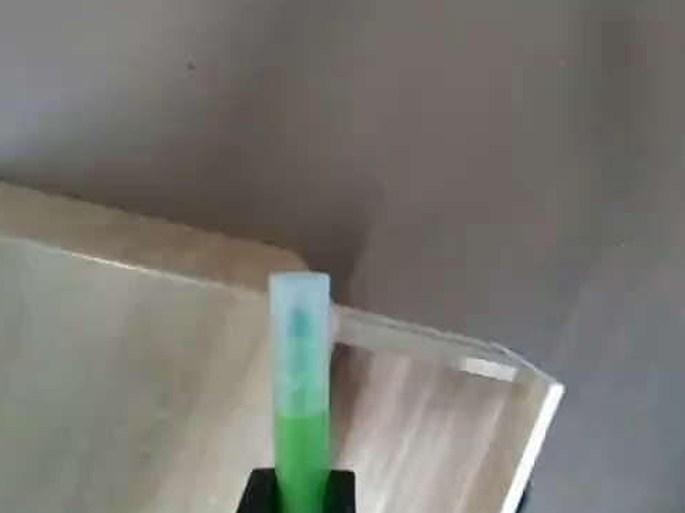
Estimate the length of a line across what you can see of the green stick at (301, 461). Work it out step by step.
Real span ≈ 1.4 cm
Opposite edges: (273, 462), (328, 461)
Apparent span = √((328 − 273)² + (462 − 461)²) = 55 px
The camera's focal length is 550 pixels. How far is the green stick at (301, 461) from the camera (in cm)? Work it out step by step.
Distance = focal length × real span / apparent span = 550 × 1.4 / 55 = 14.0 cm
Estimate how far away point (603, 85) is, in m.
0.461
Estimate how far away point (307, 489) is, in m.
0.140
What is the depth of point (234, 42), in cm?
40.7
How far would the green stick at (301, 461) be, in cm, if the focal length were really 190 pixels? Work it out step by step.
Distance = focal length × real span / apparent span = 190 × 1.4 / 55 = 4.8 cm
